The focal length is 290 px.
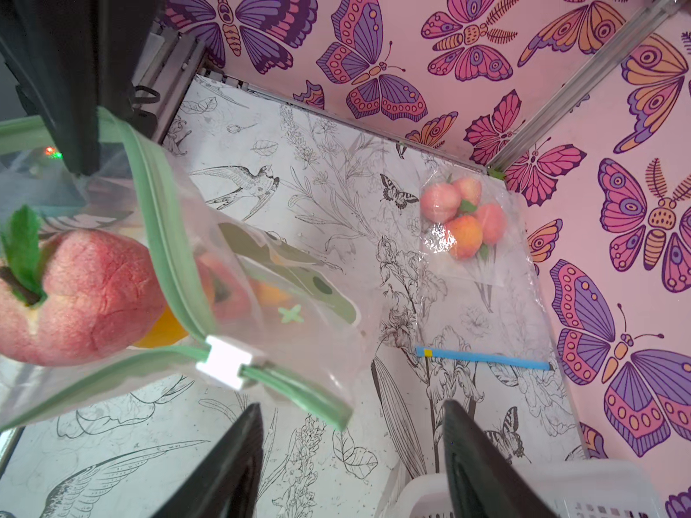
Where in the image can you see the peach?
(71, 296)

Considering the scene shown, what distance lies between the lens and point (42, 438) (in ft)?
0.900

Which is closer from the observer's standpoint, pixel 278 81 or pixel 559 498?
pixel 559 498

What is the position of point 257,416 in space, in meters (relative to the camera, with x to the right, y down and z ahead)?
(-0.027, 0.046, 0.092)

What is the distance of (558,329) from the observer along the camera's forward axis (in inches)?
21.98

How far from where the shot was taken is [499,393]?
17.68 inches

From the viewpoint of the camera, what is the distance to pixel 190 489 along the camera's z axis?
0.065 meters

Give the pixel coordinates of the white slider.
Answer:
(225, 360)

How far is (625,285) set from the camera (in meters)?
0.467

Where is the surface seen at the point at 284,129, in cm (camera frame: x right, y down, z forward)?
(-11.1, -22.3, 53.9)

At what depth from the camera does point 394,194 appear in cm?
56.0

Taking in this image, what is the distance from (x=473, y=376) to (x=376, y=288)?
0.195 m

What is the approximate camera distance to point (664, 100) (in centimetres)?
45.3

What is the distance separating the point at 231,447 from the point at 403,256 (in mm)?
448

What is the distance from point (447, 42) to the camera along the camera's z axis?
539 mm

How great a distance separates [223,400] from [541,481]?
1.145 ft

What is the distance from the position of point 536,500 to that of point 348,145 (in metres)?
0.580

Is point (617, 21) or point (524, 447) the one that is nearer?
point (524, 447)

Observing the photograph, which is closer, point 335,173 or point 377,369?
point 377,369
